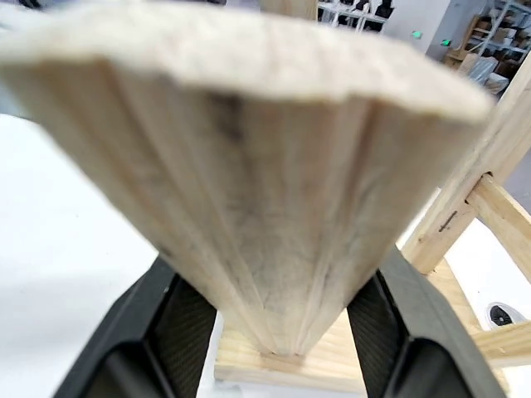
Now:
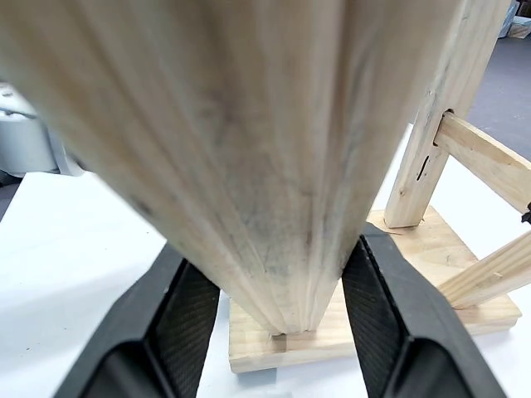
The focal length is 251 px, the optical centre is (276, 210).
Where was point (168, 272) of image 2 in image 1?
on the gripper
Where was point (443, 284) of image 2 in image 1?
hidden
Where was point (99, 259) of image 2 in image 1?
[75, 213]
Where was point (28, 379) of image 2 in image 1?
out of view
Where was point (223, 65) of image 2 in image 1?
moved
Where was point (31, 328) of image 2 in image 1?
out of view
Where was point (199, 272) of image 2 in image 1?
on the gripper
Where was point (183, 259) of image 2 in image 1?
on the gripper
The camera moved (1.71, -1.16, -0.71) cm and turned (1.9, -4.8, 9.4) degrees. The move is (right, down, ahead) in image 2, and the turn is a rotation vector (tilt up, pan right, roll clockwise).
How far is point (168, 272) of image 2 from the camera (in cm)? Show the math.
Same point in image 1: it moves with the camera, so can't triangulate
Estimated depth ≈ 6.3 cm
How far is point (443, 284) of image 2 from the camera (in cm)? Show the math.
Same point in image 1: hidden, so can't triangulate
Estimated depth ≈ 20.8 cm
